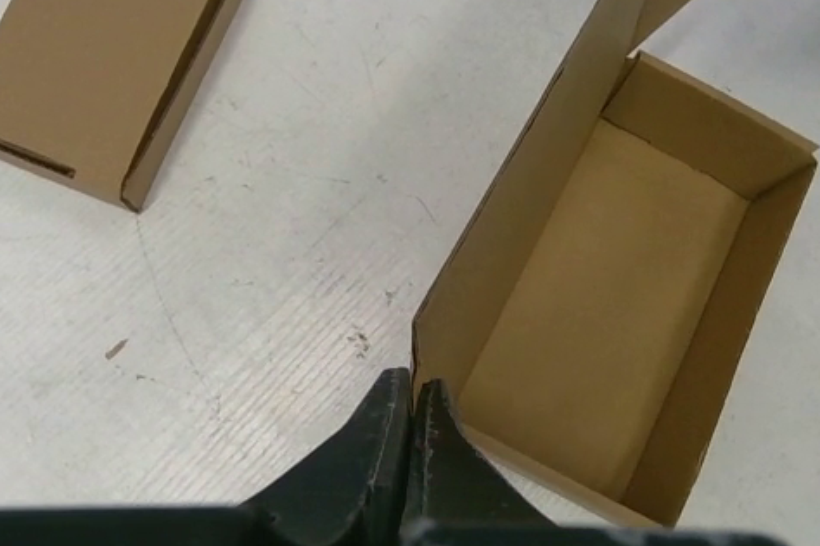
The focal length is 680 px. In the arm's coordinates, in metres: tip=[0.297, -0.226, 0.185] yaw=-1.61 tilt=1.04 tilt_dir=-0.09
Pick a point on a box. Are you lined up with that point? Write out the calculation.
Box: pixel (92, 64)
Going straight down, the gripper lands at: (400, 406)
Gap right in the image ≈ -0.138 m
Gap up in the image ≈ 0.146 m
Image right, in the arm's axes = (cos(yaw), sin(yaw)) = (cos(-1.61), sin(-1.61)) = (-0.039, -0.999)
Image up, in the arm's axes = (-sin(yaw), cos(yaw)) = (0.999, -0.039)
Move = gap right * image right + gap up * image up = -0.138 * (-0.039, -0.999) + 0.146 * (0.999, -0.039) = (0.151, 0.132) m
New position = tip + move = (0.297, -0.226) + (0.151, 0.132) = (0.448, -0.094) m
Distance to move = sqrt(0.151^2 + 0.132^2) = 0.201 m
Lined up (within 0.02 m)? 0.201 >= 0.02, so no
